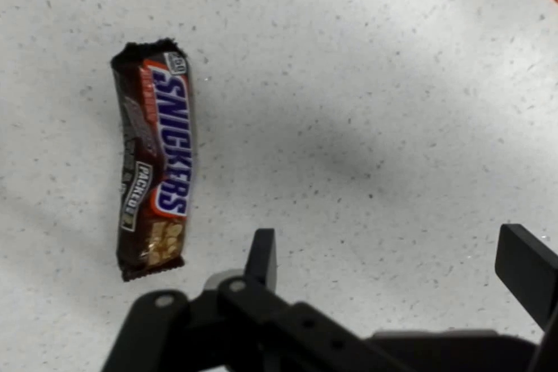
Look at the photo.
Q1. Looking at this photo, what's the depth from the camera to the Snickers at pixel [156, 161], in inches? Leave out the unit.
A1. 8.2

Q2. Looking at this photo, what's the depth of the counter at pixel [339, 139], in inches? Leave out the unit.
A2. 8.6

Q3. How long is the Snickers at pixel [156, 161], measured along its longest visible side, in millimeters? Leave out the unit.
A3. 120

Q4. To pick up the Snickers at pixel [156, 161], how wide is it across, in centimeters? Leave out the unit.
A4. 3.9

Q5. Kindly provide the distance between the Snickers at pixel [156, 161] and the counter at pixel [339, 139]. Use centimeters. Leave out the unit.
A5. 9.5

